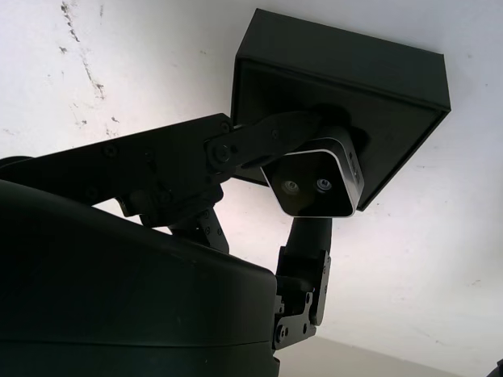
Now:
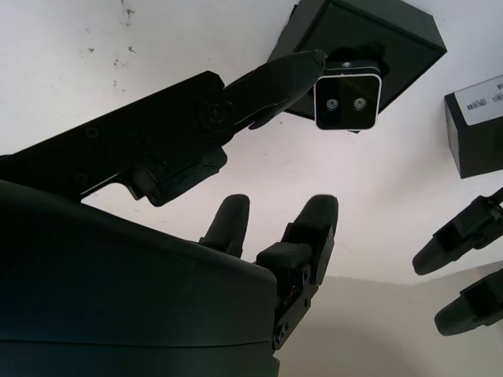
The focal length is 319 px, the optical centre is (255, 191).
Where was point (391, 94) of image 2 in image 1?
[388, 168]
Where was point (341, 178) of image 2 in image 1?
[390, 256]
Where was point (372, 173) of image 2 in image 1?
[432, 255]
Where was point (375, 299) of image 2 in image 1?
out of view
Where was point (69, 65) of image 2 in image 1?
[75, 137]
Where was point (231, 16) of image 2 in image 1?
[187, 83]
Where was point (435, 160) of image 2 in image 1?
out of view
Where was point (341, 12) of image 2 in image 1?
[262, 72]
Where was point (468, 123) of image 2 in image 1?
out of view
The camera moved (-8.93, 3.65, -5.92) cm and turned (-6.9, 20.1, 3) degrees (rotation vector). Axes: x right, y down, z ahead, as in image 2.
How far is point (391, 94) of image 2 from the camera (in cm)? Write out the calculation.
Same point in image 1: (388, 168)
Lens distortion: small
Corrected for the turn = (388, 168) rotated by (6.9, -20.1, -3) degrees = (268, 128)
Disparity in x = 268 - 391 = -123 px
Pixels from centre = 268 - 255 = 13 px
Depth = (focal length × move right - pixels from centre × move ahead) / disparity = (319 × (-8.93) - 13 × (-5.92)) / (-123) = (-2848.67 - (-76.96)) / (-123) = -2771.71 / (-123) = 22.5 cm
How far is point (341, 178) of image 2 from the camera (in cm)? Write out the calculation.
Same point in image 1: (390, 256)
Lens distortion: small
Corrected for the turn = (390, 256) rotated by (6.9, -20.1, -3) degrees = (272, 209)
Disparity in x = 272 - 341 = -69 px
Pixels from centre = 272 - 255 = 17 px
Depth = (focal length × move right - pixels from centre × move ahead) / disparity = (319 × (-8.93) - 17 × (-5.92)) / (-69) = (-2848.67 - (-100.64)) / (-69) = -2748.03 / (-69) = 39.8 cm
